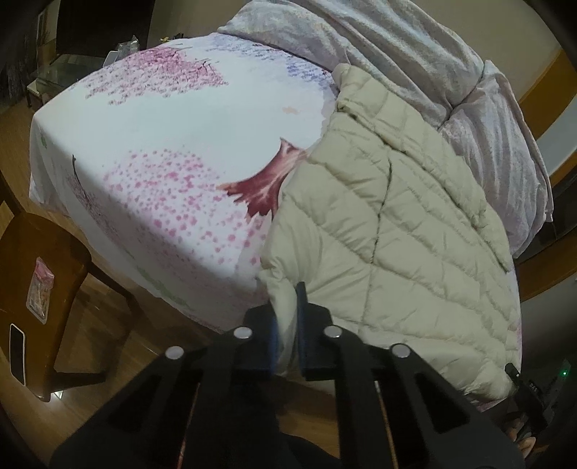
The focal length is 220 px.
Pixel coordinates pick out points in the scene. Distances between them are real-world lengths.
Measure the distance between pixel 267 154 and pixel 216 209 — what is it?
0.253 feet

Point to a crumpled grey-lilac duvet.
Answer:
(414,47)

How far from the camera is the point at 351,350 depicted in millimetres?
67

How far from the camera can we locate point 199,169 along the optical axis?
0.143m

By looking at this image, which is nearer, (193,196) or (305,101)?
(193,196)

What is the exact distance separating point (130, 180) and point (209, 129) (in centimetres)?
8.5

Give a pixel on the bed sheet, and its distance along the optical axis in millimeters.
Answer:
[151,119], 150 millimeters

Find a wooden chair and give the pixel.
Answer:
(40, 274)

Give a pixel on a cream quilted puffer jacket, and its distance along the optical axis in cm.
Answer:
(396,231), 17.8 cm

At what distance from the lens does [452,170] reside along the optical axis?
279 millimetres

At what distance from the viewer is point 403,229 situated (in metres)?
0.183

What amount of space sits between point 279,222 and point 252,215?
23 millimetres

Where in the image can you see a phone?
(16, 353)

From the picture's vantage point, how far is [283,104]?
0.258 m

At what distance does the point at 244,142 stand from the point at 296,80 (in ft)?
0.771

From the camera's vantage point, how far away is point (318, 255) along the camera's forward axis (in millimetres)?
138

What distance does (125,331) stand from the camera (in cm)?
62.8

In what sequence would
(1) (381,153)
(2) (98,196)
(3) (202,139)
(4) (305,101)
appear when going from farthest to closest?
(4) (305,101) > (1) (381,153) > (3) (202,139) > (2) (98,196)

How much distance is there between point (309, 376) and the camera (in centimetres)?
6.6

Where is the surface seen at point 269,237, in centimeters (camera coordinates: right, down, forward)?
(-0.9, 0.1, 12.0)

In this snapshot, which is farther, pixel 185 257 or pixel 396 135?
pixel 396 135

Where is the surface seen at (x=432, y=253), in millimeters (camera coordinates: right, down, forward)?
(144, 17, 185)
